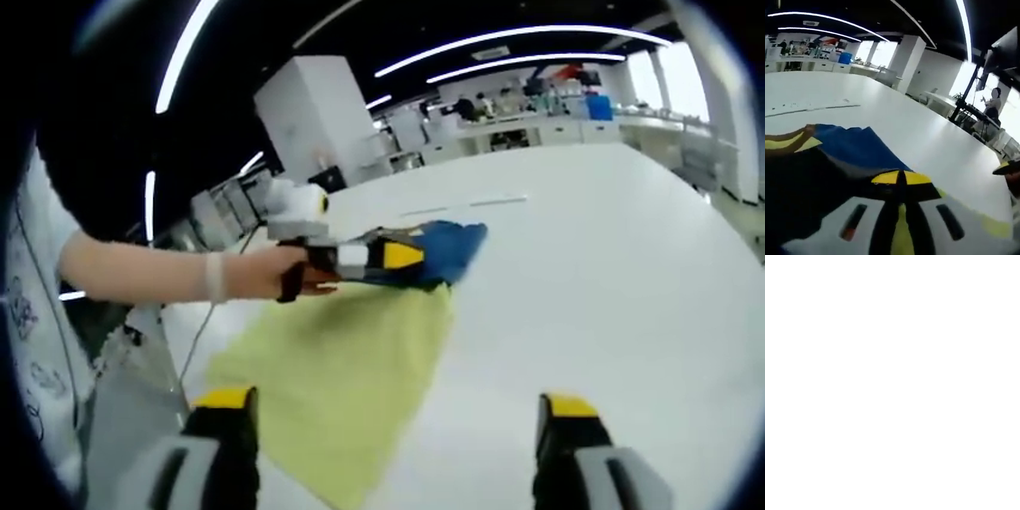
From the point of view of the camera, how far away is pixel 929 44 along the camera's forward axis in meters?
3.69

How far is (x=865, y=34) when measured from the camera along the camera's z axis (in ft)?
15.48

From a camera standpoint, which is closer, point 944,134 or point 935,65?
point 944,134

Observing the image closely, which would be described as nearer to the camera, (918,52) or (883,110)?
(883,110)

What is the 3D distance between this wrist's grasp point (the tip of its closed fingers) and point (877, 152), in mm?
62

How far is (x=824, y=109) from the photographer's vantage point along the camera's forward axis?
0.793 ft

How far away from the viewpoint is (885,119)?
1.017 ft

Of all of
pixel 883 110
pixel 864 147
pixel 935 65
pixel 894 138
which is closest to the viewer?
pixel 864 147

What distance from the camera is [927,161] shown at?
0.21m

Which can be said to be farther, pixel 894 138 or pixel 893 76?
pixel 893 76

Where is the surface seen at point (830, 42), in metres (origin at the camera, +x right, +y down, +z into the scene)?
(-3.507, -4.537, 4.049)

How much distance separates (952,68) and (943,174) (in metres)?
5.07

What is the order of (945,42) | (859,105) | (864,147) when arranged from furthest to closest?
(945,42) > (859,105) > (864,147)

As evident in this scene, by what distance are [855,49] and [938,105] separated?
6582 mm

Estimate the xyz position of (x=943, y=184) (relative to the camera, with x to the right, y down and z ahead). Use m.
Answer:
(0.089, 0.102, 0.168)

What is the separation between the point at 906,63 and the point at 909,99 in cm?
375.7

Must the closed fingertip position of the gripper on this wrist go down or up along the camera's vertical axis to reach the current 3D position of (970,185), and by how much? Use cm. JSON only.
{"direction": "down", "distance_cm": 8.1}

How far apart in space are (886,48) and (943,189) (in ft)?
20.67

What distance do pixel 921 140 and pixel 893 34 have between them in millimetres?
5637

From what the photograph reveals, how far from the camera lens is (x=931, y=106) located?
2.29 m

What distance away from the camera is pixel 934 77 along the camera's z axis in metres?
4.32

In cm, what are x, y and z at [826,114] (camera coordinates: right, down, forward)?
(-15.2, -2.8, 22.7)

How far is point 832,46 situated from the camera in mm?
3939

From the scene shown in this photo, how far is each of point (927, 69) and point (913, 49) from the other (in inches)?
51.36

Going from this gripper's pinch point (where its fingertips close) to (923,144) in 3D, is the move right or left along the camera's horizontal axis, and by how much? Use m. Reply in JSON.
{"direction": "right", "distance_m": 0.069}

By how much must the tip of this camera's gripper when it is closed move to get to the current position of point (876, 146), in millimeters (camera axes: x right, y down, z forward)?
(-34, -16, 65)

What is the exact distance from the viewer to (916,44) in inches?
131.80
